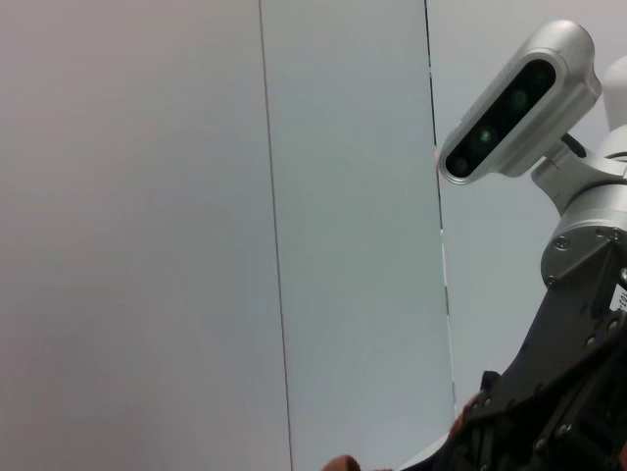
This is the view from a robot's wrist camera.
1. Please tell me the depth of the spot at pixel (436, 265) as seen from the camera. I need it in m. Format: JSON
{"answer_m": 0.880}
2. how far away is the spot at pixel (519, 314) from the camera in this shot
I need it in m. Format: JSON
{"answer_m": 0.849}
3. Compute the depth of the spot at pixel (475, 308) in camera coordinates. I need it in m. Format: JSON
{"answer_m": 0.880}
4. Is it the case that the spot at pixel (134, 288) is closer to the camera than the spot at pixel (218, 322)? Format: JSON
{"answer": true}
5. For this image, determine the depth of the spot at pixel (101, 418). I need it in m. Format: JSON
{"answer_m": 0.428}
6. Please compute the straight-line distance between the spot at pixel (436, 265) and the spot at pixel (101, 418). I need it in m. Format: JSON
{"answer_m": 0.570}
7. Looking at this photo, what's the depth of the spot at pixel (147, 96)? I need it in m. Format: JSON
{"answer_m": 0.481}
